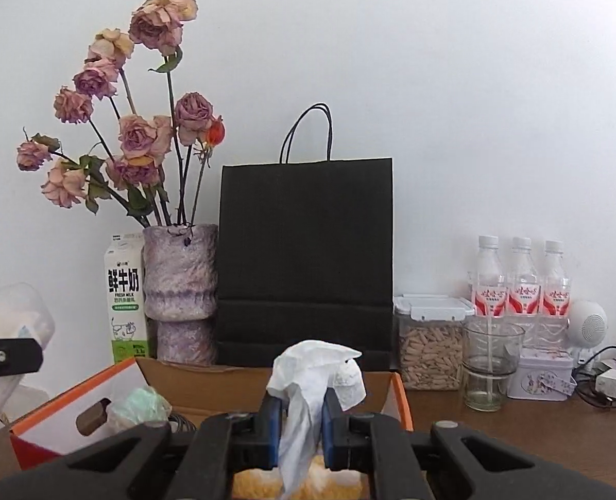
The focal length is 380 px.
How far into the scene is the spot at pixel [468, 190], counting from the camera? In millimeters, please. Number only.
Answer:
576
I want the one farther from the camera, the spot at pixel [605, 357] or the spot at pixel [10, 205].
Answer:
spot at pixel [10, 205]
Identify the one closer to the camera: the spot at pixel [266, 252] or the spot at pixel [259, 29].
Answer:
spot at pixel [266, 252]
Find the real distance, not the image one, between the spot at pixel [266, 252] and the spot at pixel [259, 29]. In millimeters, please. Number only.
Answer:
430
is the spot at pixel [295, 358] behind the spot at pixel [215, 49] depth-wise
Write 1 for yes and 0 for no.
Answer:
0
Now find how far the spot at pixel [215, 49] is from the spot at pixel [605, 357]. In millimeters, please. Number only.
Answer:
903
